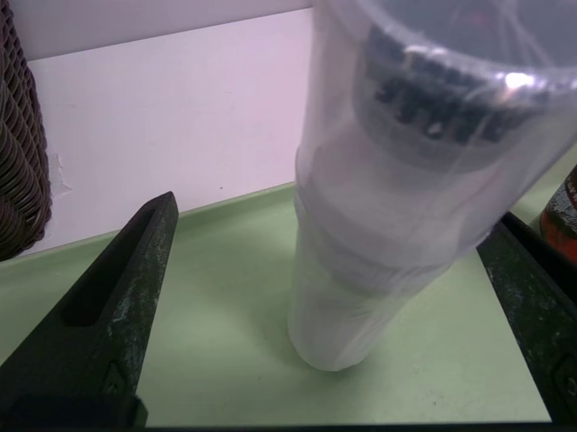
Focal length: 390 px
Q: Tell me the distance between the camera and point (65, 398). Measure in centimetres. No need to be exact. Just the number.
A: 6
Q: how far away is point (192, 308) from point (441, 279)
Measure in centimetres. No need to be exact. Just the number.
A: 12
Q: How far is point (115, 39) from point (260, 158)? Measure in centimetres. No need to be exact. Just the number.
A: 15
